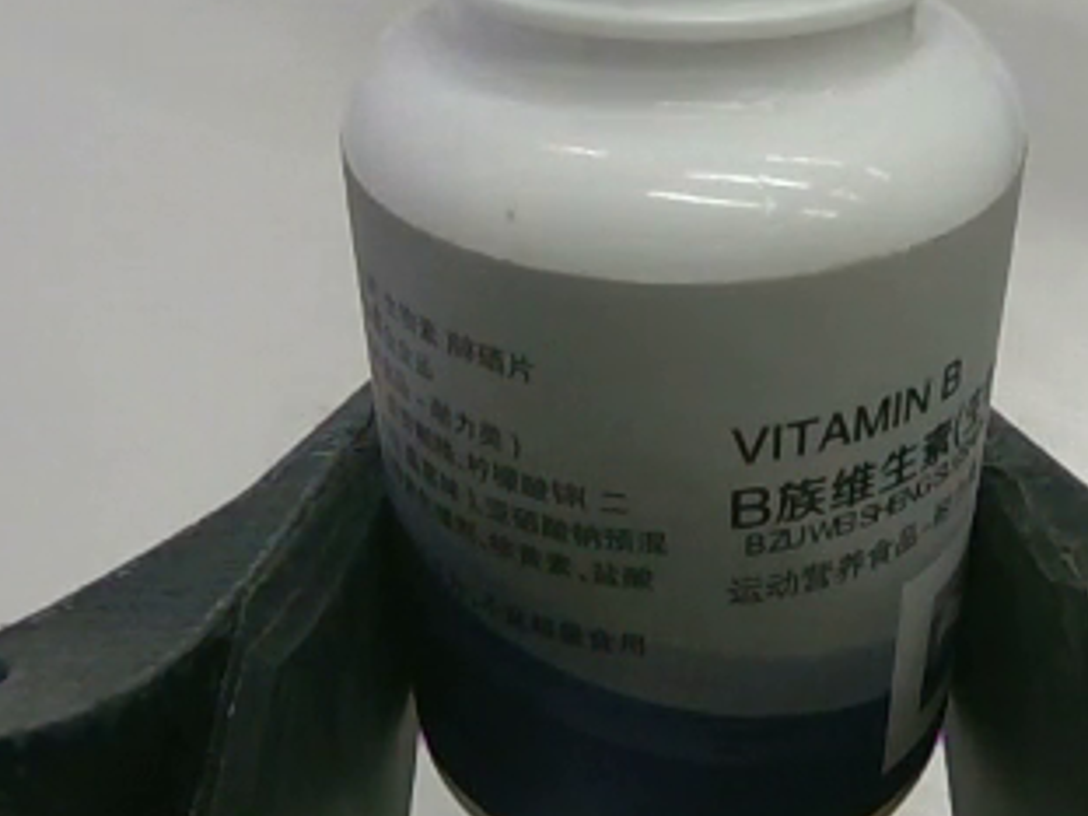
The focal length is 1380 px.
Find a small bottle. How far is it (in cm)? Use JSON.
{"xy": [683, 166], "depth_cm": 8.2}
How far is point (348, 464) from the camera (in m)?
0.117
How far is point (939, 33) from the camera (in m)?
0.094
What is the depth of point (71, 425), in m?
0.432
